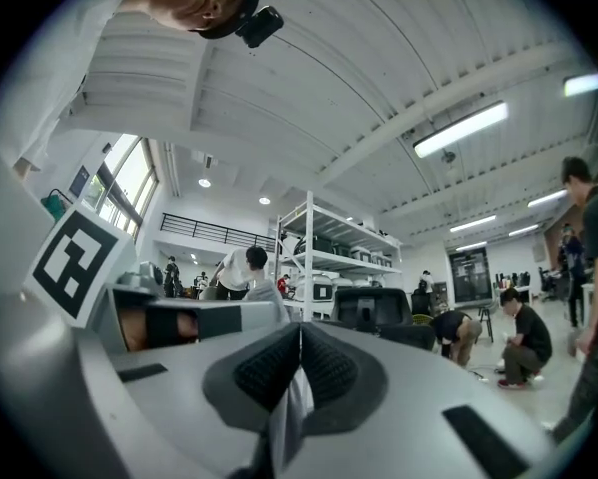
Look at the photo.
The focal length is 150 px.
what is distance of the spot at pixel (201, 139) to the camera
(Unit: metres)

1.427m.

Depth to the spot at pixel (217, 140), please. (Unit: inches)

59.6in.

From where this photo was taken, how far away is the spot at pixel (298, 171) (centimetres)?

209.9cm.

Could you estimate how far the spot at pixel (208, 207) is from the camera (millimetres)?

6454mm.

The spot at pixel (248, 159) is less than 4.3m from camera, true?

Yes.

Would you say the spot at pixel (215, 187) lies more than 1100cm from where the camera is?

No.

